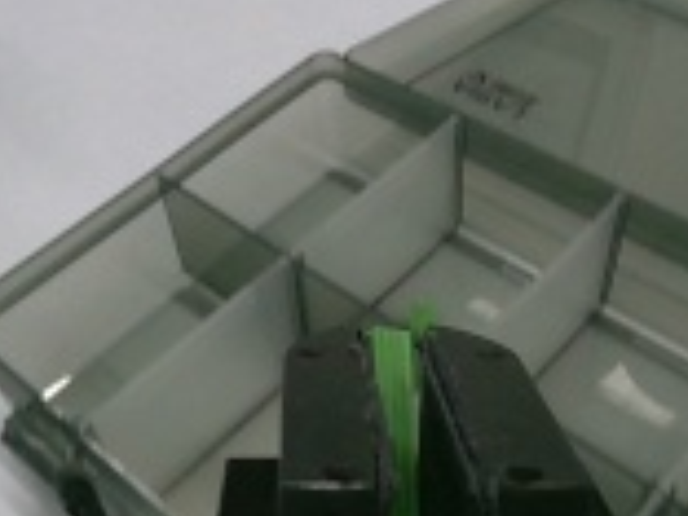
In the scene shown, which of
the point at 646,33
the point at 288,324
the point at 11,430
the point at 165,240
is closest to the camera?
the point at 11,430

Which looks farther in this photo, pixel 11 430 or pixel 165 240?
pixel 165 240

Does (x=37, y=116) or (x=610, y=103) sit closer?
(x=610, y=103)

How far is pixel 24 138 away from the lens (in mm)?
329

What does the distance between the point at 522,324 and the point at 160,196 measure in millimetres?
97

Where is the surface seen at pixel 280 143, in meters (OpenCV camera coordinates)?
(-0.018, -0.032, 0.275)

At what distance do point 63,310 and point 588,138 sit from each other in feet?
0.53

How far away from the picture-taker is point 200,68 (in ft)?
1.15

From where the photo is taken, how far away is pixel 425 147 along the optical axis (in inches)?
9.70

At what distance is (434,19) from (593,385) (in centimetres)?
13.5

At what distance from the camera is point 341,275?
242 mm

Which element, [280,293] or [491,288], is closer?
[280,293]

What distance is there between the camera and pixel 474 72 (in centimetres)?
30.5

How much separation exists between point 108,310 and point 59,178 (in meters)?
0.08

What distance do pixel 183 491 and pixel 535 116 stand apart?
6.09 inches

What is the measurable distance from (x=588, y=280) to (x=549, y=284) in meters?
0.02

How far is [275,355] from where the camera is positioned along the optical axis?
0.23 m

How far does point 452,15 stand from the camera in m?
0.32

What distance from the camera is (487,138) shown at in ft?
0.83

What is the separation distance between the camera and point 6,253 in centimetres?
29.0

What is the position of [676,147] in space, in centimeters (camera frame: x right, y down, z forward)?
(10.0, -3.2, 29.5)

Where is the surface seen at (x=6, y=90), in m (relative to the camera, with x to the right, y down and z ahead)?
(-0.122, -0.060, 0.349)

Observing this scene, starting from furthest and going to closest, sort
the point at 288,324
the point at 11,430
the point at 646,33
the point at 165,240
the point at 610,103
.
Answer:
the point at 646,33
the point at 610,103
the point at 165,240
the point at 288,324
the point at 11,430
